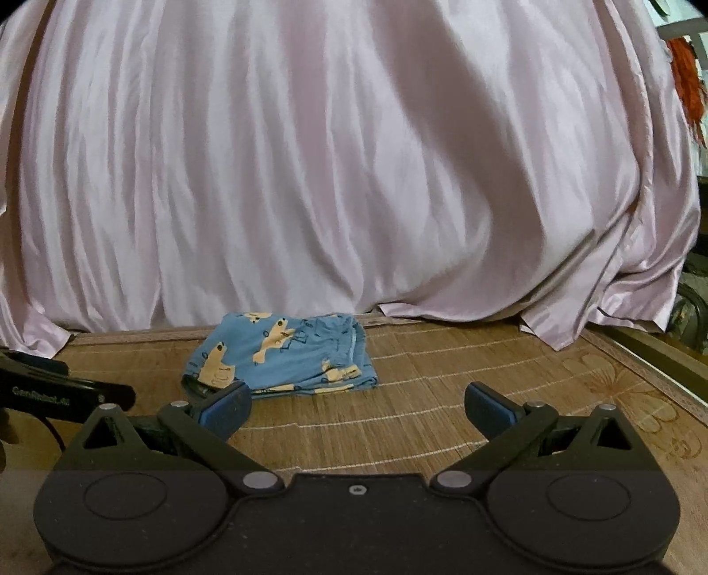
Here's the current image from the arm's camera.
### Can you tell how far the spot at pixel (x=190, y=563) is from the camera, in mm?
32 mm

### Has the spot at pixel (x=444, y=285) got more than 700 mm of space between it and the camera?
no

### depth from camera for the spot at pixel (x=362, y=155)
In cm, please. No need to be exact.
49 cm

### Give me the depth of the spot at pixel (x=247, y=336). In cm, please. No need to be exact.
41 cm

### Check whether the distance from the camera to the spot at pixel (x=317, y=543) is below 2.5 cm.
no

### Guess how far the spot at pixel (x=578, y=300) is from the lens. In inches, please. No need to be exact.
18 in

